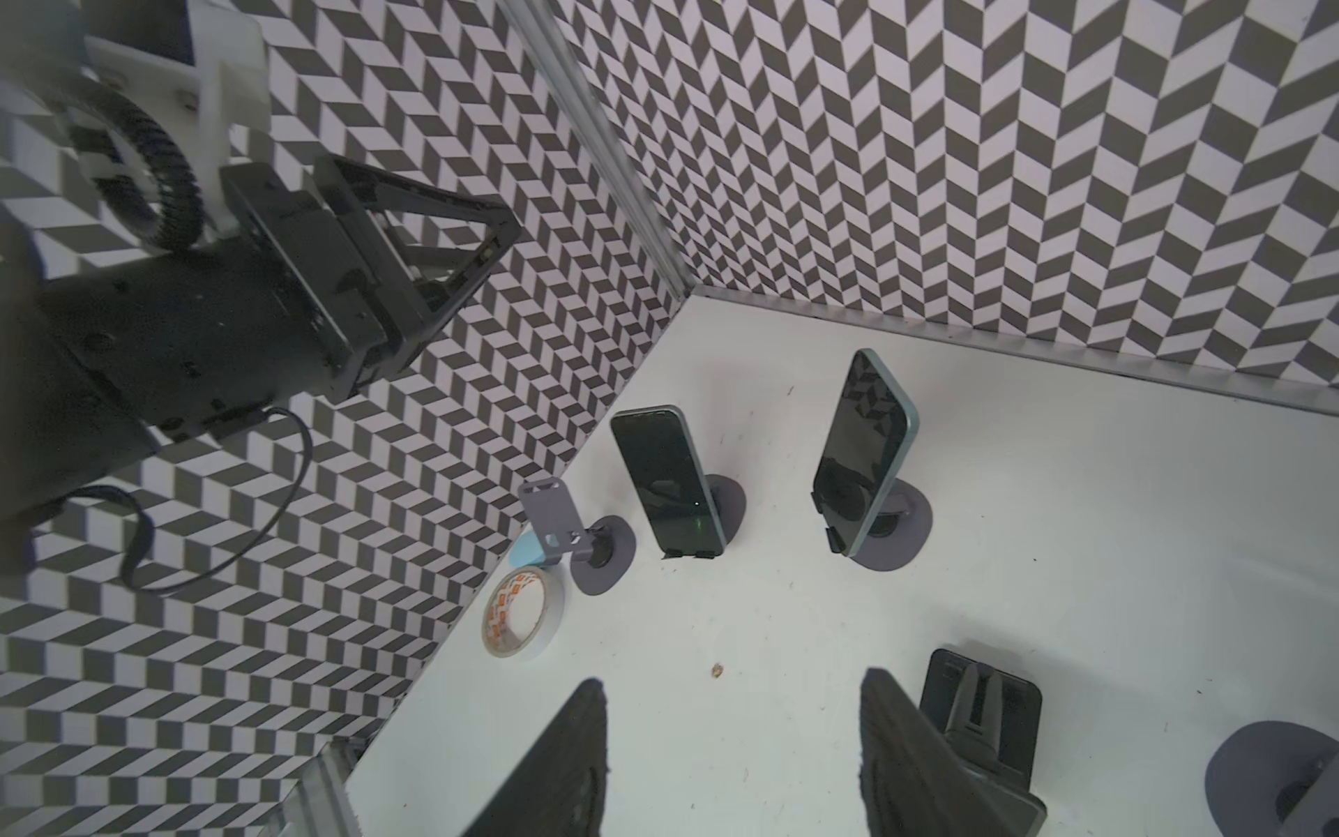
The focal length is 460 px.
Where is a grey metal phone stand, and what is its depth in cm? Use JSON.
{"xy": [611, 547], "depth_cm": 52.2}
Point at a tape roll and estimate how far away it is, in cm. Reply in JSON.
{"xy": [527, 585], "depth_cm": 54.7}
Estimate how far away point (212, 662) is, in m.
0.45
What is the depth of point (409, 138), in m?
0.46
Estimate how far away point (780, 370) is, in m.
0.55
